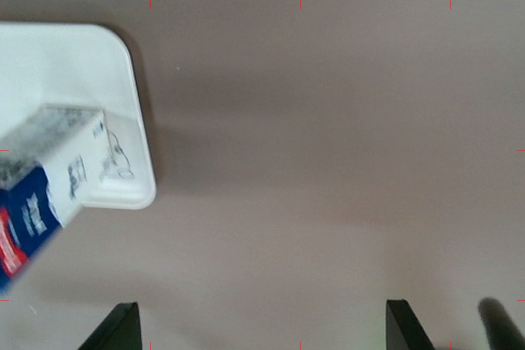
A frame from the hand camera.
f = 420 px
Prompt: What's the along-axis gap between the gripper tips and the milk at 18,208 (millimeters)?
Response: 176 mm.

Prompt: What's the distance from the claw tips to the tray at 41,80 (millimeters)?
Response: 401 mm.

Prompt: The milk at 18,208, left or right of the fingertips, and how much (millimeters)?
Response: 210 mm to the left.

